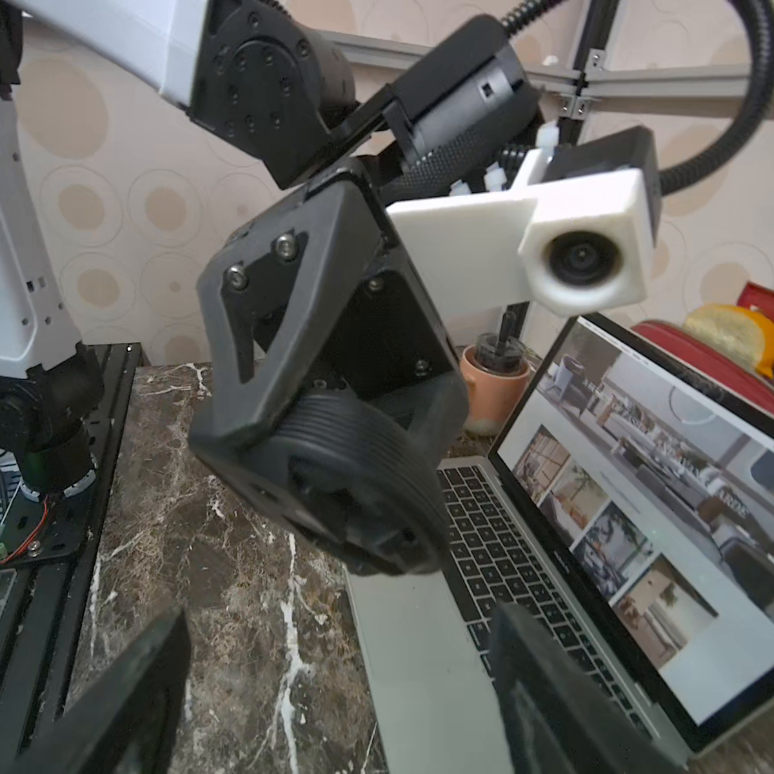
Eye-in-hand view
how much to nudge the hand left or right for the silver-grey laptop at (704, 555) Answer: 26.4 centimetres right
how much further forward from fingertips to the silver-grey laptop at (704, 555) Answer: 16.9 centimetres
